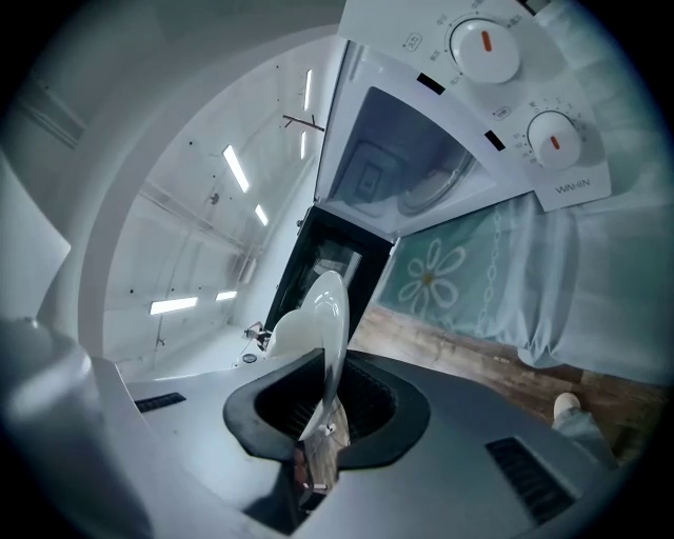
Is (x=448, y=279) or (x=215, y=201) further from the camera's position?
(x=215, y=201)

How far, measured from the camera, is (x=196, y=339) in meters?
3.383

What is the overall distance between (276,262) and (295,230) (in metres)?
1.195

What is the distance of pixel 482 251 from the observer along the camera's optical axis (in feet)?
0.558

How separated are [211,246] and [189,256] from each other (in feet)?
2.125

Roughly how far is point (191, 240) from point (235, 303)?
117.63 inches

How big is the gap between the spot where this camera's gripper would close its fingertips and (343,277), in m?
0.313

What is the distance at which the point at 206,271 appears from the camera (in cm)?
333.8

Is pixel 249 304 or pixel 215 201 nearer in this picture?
pixel 215 201

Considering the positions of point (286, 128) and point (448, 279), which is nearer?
point (448, 279)

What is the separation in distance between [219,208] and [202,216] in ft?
1.515

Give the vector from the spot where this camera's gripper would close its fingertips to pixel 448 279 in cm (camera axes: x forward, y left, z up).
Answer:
(11.2, -18.4, 3.8)

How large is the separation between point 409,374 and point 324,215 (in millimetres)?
368

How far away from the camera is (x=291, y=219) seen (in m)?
4.900

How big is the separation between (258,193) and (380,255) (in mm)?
4684

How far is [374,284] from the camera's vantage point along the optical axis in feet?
1.364

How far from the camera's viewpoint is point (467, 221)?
210 millimetres

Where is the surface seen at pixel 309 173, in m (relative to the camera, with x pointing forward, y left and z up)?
(4.980, 0.900, 3.352)

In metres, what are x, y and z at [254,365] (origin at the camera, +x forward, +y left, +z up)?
(0.073, 0.043, -0.052)

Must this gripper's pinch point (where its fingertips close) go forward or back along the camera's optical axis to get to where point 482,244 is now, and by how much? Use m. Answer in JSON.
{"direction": "forward", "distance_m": 0.066}

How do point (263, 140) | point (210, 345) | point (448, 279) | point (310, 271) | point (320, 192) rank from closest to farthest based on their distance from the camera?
1. point (448, 279)
2. point (320, 192)
3. point (310, 271)
4. point (263, 140)
5. point (210, 345)

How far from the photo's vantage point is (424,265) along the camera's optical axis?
28.3 cm

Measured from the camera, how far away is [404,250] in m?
0.371

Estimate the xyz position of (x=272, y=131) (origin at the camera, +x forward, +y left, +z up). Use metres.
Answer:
(2.974, 1.516, 3.356)

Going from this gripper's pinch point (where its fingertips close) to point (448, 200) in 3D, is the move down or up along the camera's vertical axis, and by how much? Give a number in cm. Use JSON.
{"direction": "up", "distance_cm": 16.1}

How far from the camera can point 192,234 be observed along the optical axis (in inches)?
97.35

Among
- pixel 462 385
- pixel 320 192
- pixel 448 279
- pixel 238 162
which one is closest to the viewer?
pixel 462 385
